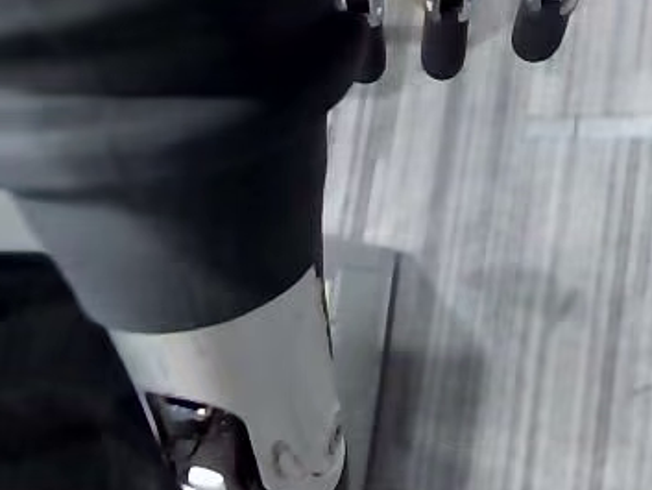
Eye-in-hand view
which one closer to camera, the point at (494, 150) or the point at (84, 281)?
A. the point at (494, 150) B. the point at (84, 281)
B. the point at (84, 281)
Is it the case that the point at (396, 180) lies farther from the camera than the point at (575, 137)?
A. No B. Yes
B. Yes
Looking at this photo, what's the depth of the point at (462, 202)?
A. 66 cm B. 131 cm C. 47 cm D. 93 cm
A. 66 cm
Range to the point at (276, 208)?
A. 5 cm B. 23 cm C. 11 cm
A. 5 cm
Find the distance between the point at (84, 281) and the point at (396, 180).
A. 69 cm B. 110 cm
A. 69 cm
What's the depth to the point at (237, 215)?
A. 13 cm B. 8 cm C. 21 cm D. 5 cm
D. 5 cm
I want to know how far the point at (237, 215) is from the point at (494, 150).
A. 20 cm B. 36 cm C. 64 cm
C. 64 cm
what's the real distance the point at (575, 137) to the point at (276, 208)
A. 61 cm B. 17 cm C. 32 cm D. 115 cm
A. 61 cm
